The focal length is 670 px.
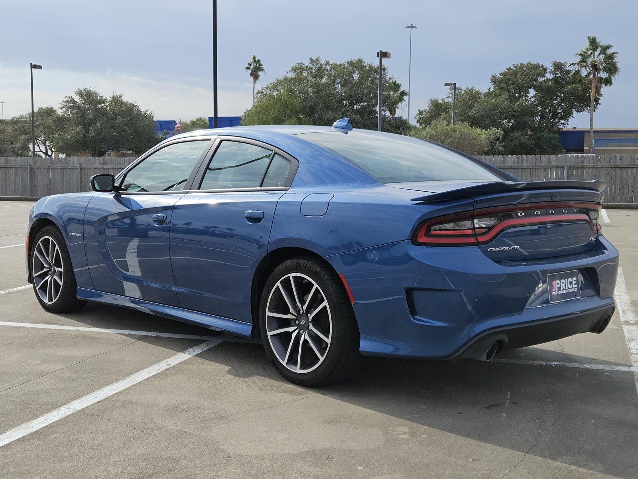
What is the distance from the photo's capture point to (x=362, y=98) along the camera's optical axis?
199 ft

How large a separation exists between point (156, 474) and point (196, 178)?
2.38m

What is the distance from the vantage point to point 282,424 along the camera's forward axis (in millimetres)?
3410

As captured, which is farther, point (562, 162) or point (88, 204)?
point (562, 162)

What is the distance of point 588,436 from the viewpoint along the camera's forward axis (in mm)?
3246

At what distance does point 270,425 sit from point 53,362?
1.96 m

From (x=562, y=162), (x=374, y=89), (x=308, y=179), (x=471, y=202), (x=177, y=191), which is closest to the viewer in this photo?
(x=471, y=202)

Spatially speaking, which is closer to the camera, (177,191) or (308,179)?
(308,179)

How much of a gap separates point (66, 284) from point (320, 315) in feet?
9.52

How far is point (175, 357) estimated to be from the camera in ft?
15.3

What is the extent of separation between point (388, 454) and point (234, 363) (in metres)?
1.72

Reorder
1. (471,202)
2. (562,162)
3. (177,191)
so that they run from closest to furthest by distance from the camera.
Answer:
(471,202), (177,191), (562,162)

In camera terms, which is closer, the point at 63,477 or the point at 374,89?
the point at 63,477

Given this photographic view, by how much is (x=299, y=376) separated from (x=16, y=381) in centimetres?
177

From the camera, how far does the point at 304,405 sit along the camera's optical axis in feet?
12.1

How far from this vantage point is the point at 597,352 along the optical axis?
4781mm

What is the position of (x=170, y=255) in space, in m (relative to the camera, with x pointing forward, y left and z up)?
(4.68, 1.03, -0.11)

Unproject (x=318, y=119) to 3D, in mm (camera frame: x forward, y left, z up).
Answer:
(60625, 90, 10854)

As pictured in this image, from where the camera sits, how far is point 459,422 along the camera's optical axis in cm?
344

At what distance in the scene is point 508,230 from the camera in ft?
11.4

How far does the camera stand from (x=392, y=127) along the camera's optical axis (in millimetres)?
60531

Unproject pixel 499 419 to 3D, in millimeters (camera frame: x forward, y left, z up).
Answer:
(3482, -936, -932)

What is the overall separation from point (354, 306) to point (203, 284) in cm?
129
